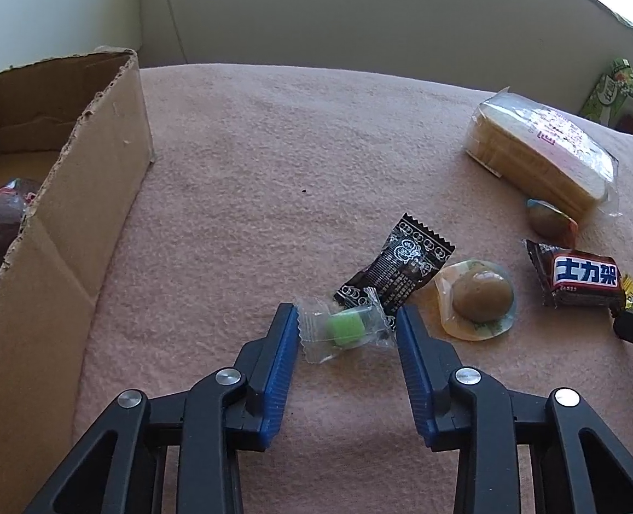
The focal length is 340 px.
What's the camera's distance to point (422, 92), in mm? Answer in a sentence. From the viewpoint of this photo, point (422, 92) is 244 millimeters away.
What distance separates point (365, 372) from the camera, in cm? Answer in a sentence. The estimated depth of point (365, 372) from the camera is 11.9 centimeters.
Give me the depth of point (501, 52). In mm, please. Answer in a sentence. Point (501, 52) is at a depth of 578 millimeters.
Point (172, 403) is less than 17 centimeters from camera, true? yes
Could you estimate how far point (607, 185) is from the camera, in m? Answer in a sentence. Point (607, 185) is at a depth of 0.150 meters.
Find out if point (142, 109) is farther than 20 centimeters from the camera no
